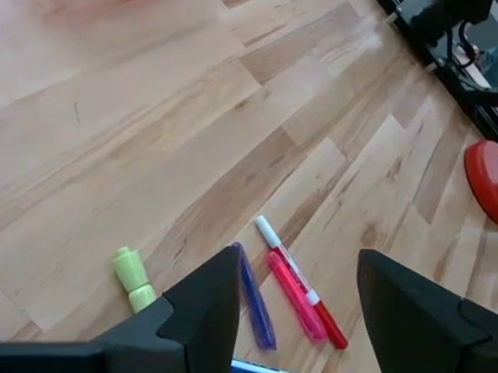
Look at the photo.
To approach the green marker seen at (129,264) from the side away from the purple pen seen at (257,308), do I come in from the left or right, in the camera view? left
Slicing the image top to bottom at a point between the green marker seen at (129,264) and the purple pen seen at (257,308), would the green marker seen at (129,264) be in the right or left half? left
